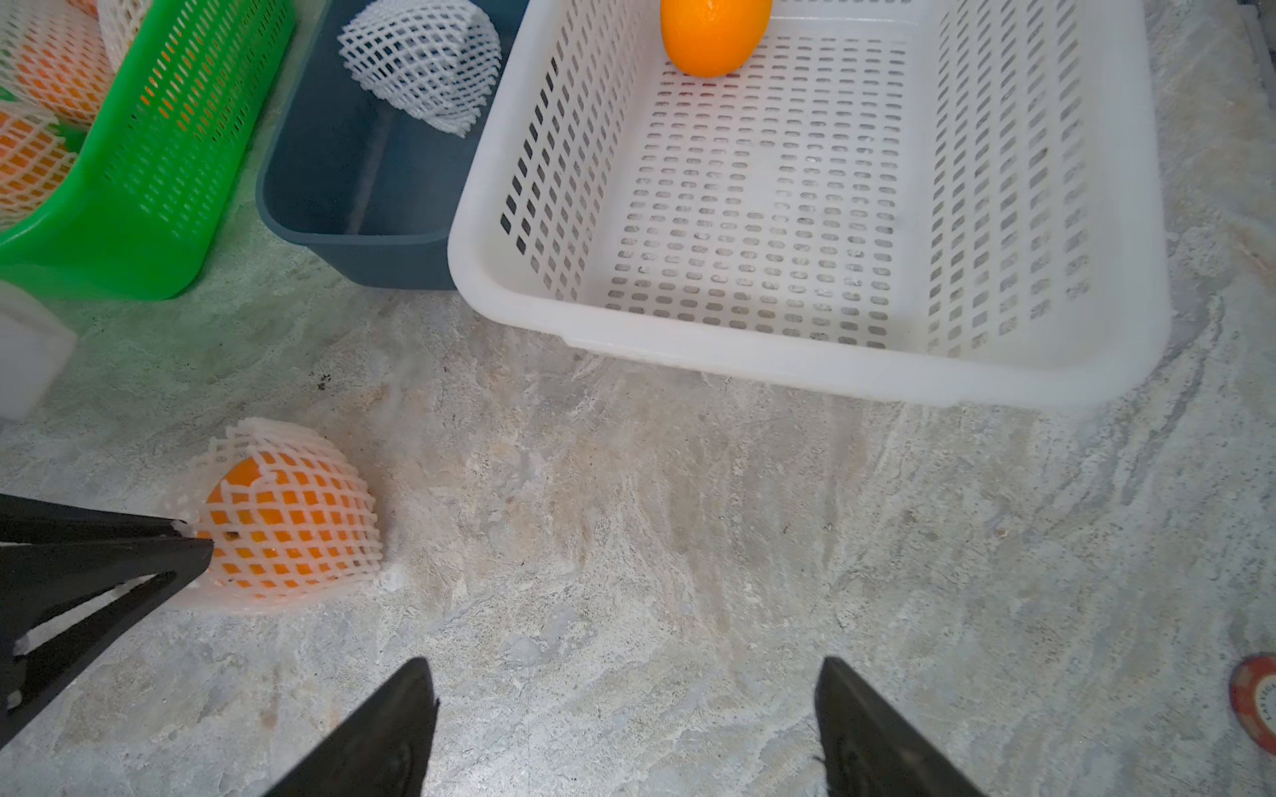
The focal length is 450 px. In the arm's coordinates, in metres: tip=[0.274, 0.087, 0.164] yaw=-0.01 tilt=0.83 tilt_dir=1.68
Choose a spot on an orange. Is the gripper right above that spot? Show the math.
Orange: at (715, 31)
Going straight down, the gripper lands at: (657, 631)
Offset right in the image ≈ 0.049 m
Offset up in the image ≈ 0.345 m
Image right, in the arm's axes = (cos(yaw), sin(yaw)) = (cos(-0.01), sin(-0.01)) = (1.000, -0.010)
Image up, in the arm's axes = (-sin(yaw), cos(yaw)) = (0.010, 1.000)
Move = offset right × image right + offset up × image up = 0.049 × (1.000, -0.010) + 0.345 × (0.010, 1.000) = (0.052, 0.345) m
New position = tip + move = (0.274, 0.087) + (0.052, 0.345) = (0.326, 0.432) m
Length of the move = √(0.052² + 0.345²) = 0.349 m
Lined up (within 0.02 m)? 0.349 ≥ 0.02, so no
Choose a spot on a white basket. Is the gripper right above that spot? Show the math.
White basket: at (884, 206)
Going straight down, the gripper lands at: (657, 631)
Offset right in the image ≈ 0.150 m
Offset up in the image ≈ 0.236 m
Image right, in the arm's axes = (cos(yaw), sin(yaw)) = (cos(-0.01), sin(-0.01)) = (1.000, -0.010)
Image up, in the arm's axes = (-sin(yaw), cos(yaw)) = (0.010, 1.000)
Move = offset right × image right + offset up × image up = 0.150 × (1.000, -0.010) + 0.236 × (0.010, 1.000) = (0.152, 0.234) m
New position = tip + move = (0.274, 0.087) + (0.152, 0.234) = (0.426, 0.321) m
Length of the move = √(0.152² + 0.234²) = 0.279 m
Lined up (within 0.02 m)? 0.279 ≥ 0.02, so no
